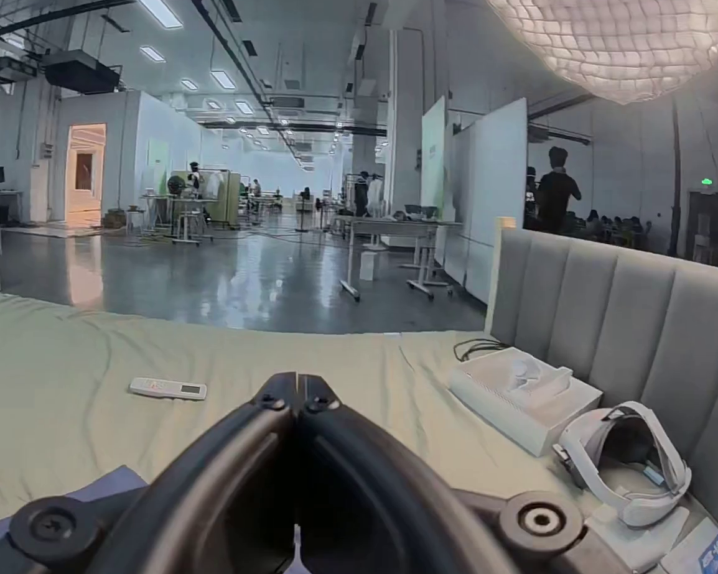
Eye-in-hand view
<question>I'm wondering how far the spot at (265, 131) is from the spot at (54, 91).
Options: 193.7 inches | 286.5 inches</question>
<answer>193.7 inches</answer>
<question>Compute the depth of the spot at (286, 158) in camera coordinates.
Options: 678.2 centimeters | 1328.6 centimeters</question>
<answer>678.2 centimeters</answer>
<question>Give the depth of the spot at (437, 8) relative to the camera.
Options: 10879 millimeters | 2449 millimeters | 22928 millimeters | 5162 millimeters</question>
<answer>5162 millimeters</answer>
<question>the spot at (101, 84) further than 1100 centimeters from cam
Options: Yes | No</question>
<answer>No</answer>
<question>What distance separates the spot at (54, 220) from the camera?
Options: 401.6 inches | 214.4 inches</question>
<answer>214.4 inches</answer>
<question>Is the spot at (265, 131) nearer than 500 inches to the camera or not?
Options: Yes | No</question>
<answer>Yes</answer>
